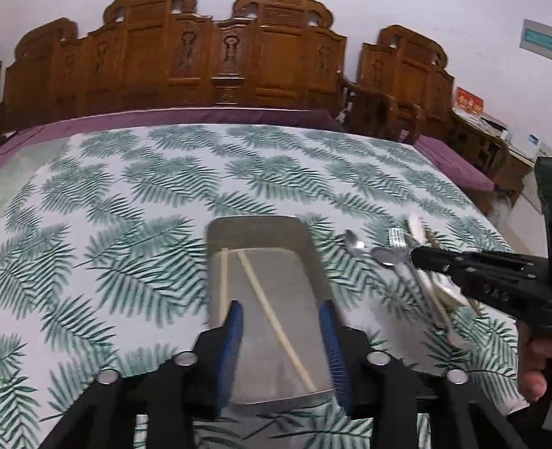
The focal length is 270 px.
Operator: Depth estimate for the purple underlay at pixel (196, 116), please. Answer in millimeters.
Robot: Maybe 1074 mm.
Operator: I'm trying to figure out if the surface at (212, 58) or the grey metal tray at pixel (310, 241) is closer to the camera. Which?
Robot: The grey metal tray at pixel (310, 241).
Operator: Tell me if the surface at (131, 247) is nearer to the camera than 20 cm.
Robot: No.
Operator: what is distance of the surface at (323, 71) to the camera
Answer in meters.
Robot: 1.248 m, roughly.
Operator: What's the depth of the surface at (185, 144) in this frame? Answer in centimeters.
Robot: Estimated at 58.5 cm.
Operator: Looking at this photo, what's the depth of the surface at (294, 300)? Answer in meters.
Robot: 0.298 m.
